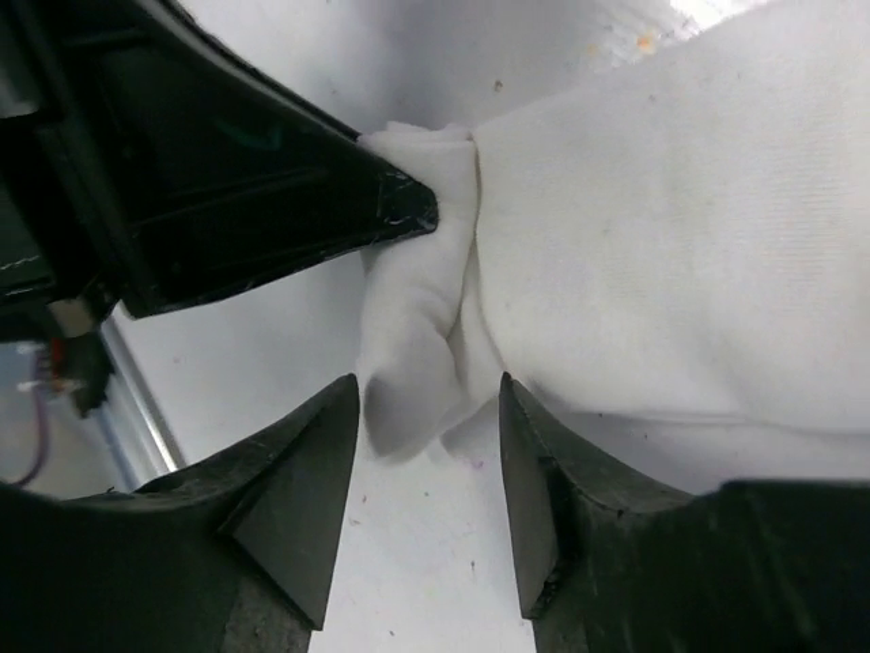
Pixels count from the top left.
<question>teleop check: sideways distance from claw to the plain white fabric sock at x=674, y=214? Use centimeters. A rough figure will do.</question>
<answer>I'd say 6 cm right.</answer>
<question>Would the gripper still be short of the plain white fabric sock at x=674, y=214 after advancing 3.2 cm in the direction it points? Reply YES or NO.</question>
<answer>NO.</answer>
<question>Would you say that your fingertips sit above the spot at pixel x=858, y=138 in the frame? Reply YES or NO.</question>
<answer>NO.</answer>
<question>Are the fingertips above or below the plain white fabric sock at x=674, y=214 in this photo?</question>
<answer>The fingertips appear below the plain white fabric sock at x=674, y=214 in the photo.</answer>
